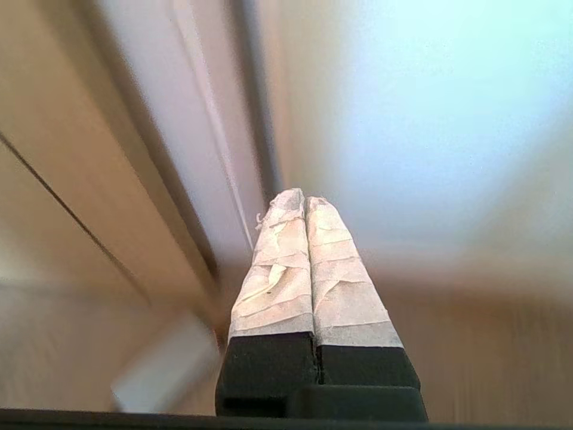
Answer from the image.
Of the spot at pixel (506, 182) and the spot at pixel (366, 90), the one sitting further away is the spot at pixel (506, 182).
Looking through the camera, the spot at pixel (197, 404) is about 74 cm away.
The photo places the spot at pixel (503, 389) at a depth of 73 cm.
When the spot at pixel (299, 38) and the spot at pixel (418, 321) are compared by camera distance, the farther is the spot at pixel (418, 321).
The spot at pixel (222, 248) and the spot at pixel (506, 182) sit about 54 cm from each other.
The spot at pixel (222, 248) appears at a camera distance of 84 cm.
